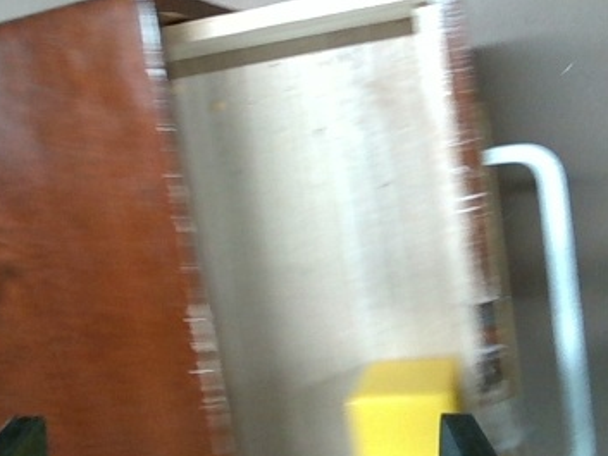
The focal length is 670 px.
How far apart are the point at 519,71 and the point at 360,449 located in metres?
0.262

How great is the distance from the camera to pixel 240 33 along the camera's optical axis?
0.296m

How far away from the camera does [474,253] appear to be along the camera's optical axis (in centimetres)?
28.1

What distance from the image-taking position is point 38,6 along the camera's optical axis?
526 millimetres

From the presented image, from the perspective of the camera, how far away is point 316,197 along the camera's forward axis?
33.2 centimetres

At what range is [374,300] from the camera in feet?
1.104

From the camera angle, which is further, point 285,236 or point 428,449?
point 285,236

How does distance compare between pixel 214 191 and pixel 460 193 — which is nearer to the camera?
pixel 460 193

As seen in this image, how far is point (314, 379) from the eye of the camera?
0.348m

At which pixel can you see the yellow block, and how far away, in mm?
(405,427), 311 mm

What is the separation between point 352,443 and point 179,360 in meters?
0.107

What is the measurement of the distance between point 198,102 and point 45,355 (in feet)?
0.470

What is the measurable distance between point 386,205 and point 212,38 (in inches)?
4.52

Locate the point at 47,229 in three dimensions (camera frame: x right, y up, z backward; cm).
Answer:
(-12.0, -0.1, -30.9)

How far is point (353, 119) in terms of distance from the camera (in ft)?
1.061

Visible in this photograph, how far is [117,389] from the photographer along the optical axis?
314mm

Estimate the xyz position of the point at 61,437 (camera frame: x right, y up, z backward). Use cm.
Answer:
(-11.9, -10.3, -32.9)
